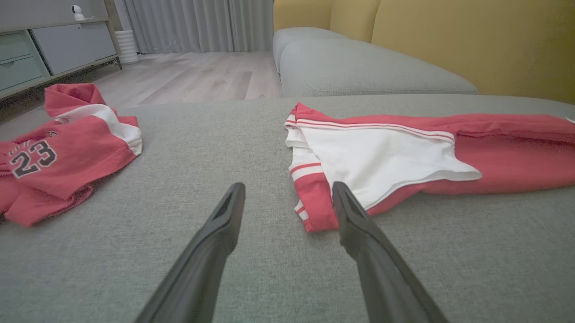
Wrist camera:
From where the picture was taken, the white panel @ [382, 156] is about 0.21 m away.
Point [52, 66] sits 1.51 m from the camera.
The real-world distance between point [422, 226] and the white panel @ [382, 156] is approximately 0.07 m.
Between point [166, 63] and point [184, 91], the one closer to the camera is point [184, 91].
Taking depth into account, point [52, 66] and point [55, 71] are 0.04 m apart.
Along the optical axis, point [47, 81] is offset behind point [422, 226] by 1.32 m.
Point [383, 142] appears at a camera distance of 0.22 m.
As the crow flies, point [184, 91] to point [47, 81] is 0.98 m.
